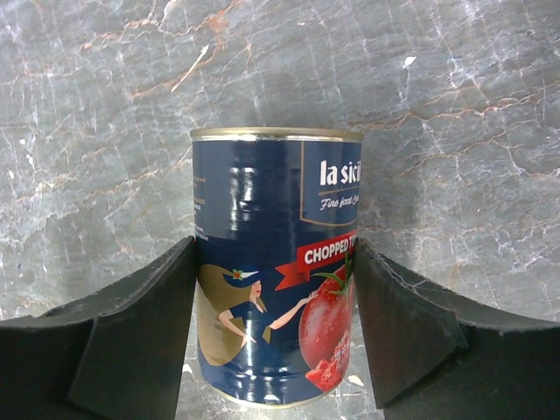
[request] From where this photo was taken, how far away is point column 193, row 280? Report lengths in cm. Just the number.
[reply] 13.2
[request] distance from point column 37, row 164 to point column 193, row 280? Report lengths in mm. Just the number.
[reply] 178
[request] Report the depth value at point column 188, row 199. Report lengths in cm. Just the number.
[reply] 20.9
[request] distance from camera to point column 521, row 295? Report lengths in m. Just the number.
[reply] 0.170
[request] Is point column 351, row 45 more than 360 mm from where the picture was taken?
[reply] no
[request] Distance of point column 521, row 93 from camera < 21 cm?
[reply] yes
